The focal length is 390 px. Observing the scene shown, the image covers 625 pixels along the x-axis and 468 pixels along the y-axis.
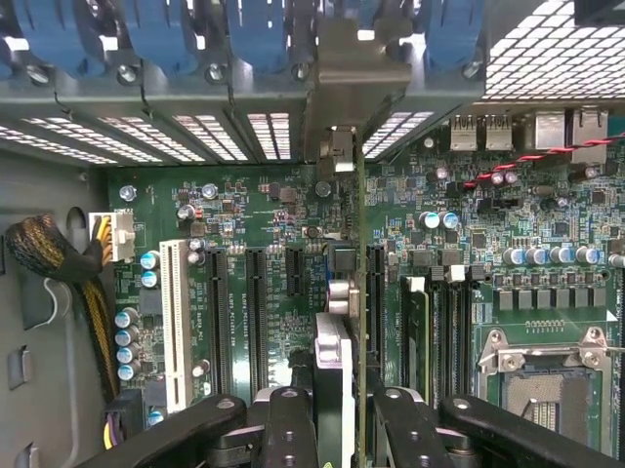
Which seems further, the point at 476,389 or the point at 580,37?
the point at 476,389

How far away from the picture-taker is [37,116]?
100mm

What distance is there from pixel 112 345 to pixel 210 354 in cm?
4.9

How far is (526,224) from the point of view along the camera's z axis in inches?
8.10

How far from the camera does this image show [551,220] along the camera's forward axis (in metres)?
0.206

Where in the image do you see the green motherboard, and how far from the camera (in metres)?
[264,210], 0.200 metres

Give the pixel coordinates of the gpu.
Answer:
(345, 292)

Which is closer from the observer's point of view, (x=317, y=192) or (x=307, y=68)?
(x=307, y=68)

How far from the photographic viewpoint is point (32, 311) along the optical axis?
14.8 centimetres

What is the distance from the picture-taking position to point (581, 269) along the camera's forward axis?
0.208 meters

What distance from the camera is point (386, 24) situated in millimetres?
85

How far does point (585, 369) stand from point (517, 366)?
0.041 meters

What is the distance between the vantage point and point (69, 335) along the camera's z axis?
0.567ft

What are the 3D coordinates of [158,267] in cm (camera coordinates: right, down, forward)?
(-7.9, 1.5, 19.8)

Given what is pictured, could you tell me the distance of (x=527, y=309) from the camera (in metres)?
0.208

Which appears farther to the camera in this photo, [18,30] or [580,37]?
[580,37]

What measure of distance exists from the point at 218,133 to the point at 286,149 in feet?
0.134

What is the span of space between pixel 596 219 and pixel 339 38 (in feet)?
0.641

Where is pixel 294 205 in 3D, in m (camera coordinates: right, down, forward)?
(-0.009, -0.018, 0.200)
